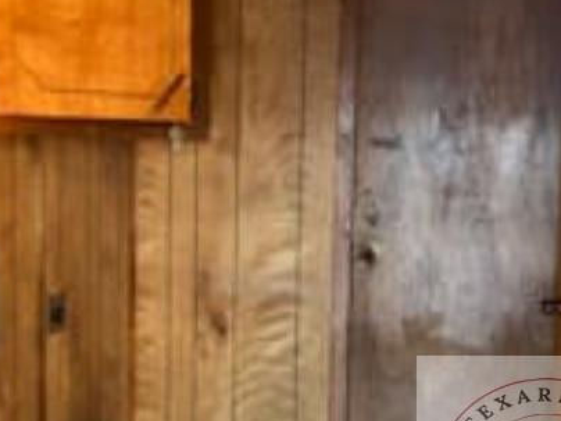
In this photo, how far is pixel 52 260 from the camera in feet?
8.31

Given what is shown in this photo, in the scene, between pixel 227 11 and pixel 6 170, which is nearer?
pixel 6 170

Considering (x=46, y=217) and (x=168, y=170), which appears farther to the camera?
(x=168, y=170)

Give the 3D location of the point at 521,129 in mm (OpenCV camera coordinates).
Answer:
(727, -242, 2786)

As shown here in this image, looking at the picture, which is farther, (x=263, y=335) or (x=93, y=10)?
(x=263, y=335)

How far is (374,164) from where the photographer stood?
290 cm

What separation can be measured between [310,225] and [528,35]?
878 mm

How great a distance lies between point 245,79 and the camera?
2968mm

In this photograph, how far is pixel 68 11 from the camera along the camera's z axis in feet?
5.61

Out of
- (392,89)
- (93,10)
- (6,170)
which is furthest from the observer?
(392,89)

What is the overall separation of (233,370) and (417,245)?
2.47ft

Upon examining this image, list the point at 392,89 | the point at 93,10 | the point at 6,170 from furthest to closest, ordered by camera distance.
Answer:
the point at 392,89 → the point at 6,170 → the point at 93,10

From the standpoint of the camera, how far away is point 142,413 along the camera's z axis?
3152 millimetres

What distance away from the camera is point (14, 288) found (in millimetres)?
2321

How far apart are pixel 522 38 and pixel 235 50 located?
89 cm

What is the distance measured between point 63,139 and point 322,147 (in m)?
0.84

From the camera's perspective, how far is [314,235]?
295cm

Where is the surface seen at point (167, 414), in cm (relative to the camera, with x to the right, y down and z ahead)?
(-40, 72, 313)

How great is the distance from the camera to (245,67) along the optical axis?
296 cm

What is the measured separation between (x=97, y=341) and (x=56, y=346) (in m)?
0.30

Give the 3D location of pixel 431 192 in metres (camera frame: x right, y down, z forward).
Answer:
(0.47, -0.06, 2.87)

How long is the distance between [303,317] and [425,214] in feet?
1.71

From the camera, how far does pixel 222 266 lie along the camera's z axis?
9.96 ft
